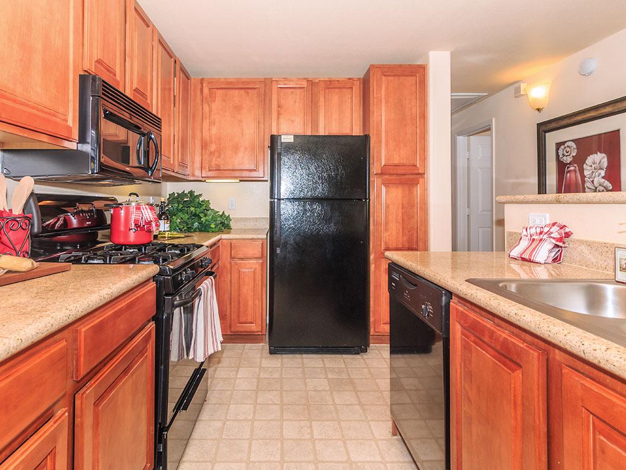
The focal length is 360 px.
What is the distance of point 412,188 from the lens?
2.94m

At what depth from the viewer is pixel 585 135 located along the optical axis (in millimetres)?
2839

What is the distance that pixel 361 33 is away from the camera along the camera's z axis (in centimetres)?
249

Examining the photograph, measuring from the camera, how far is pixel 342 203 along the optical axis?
2751mm

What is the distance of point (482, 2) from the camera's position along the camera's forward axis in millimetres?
2151

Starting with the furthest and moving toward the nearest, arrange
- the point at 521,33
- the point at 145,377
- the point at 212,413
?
the point at 521,33 > the point at 212,413 > the point at 145,377

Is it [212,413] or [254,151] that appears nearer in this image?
[212,413]

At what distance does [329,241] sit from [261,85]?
5.09 ft

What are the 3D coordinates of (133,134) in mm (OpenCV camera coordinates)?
(-899, -505, 1808)

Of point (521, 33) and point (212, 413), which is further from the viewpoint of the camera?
point (521, 33)

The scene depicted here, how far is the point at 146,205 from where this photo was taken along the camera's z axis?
1835 millimetres

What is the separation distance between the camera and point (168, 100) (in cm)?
253

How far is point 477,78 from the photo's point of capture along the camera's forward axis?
3.44 m

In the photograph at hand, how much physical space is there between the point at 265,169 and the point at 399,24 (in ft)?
5.07

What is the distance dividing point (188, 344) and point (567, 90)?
3513 mm

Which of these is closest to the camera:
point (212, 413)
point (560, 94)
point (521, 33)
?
point (212, 413)

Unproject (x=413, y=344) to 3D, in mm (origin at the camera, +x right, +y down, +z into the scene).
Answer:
(406, 441, 1446)

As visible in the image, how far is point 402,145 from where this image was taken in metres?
2.92

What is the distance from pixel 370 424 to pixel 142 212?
5.20ft

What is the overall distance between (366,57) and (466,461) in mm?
2741

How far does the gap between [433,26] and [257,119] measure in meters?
1.56

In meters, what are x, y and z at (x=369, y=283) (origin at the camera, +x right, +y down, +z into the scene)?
(0.46, 0.39, 2.86)
